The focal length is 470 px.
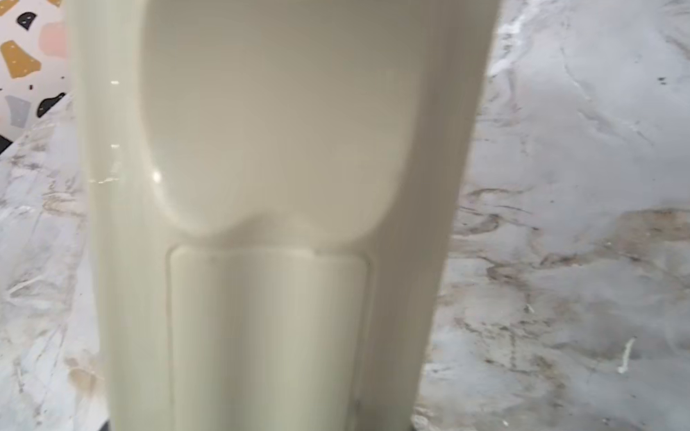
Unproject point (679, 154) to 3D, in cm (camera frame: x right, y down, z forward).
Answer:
(18.8, -3.6, 31.4)

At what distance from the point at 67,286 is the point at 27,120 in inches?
14.28

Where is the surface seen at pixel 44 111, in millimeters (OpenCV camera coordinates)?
(-440, -141, 605)

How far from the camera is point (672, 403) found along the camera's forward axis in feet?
0.815

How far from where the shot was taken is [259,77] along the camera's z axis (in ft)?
0.147

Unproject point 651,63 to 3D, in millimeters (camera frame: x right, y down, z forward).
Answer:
(199, -98, 354)

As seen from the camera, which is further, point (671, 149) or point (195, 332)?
point (671, 149)

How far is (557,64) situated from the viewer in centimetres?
37.4

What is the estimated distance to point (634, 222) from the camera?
0.297 meters

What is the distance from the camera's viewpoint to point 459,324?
28.6 centimetres

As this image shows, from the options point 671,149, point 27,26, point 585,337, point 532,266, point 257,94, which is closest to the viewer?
point 257,94

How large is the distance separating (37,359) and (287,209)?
0.385 m

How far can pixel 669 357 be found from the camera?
0.258 meters

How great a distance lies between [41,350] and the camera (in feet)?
1.114

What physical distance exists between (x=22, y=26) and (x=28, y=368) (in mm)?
452

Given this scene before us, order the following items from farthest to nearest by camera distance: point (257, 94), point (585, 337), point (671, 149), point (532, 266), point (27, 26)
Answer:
1. point (27, 26)
2. point (671, 149)
3. point (532, 266)
4. point (585, 337)
5. point (257, 94)

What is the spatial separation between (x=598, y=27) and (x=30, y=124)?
0.673 m

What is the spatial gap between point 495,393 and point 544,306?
0.173ft

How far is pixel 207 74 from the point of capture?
44 mm

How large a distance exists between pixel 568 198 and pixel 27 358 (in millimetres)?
399

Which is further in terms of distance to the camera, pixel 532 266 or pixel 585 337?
pixel 532 266

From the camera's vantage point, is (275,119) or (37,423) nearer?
(275,119)

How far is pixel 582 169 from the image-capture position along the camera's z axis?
0.322 metres
